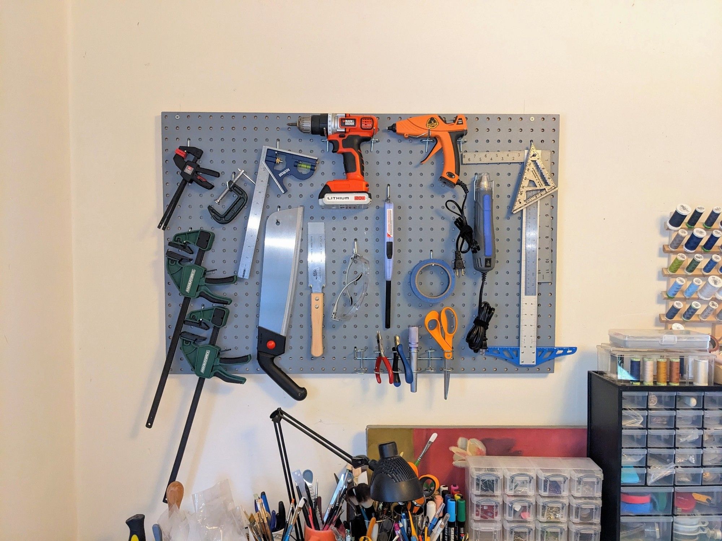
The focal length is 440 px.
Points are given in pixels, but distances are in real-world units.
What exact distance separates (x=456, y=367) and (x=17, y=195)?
133cm

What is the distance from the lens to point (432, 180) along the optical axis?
1.38m

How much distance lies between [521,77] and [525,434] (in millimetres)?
1130

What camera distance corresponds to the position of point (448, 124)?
1.34 metres

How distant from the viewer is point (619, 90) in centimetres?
139

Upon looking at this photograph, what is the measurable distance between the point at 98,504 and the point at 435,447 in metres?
1.10

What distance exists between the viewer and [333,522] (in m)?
1.24

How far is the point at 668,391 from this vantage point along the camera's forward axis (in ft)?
3.97

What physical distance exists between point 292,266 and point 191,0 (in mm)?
875

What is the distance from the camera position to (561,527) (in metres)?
1.27

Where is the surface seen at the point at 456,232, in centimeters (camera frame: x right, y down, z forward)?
(30, -12, 139)

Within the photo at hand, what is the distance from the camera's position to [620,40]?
138cm

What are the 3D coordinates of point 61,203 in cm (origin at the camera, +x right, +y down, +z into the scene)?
(-91, -21, 134)

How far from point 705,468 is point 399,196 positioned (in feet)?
3.80

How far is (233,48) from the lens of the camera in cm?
137

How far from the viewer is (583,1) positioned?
1372 mm

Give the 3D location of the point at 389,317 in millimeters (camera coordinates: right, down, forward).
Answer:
(89, 147, 1375)

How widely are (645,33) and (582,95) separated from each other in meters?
0.27
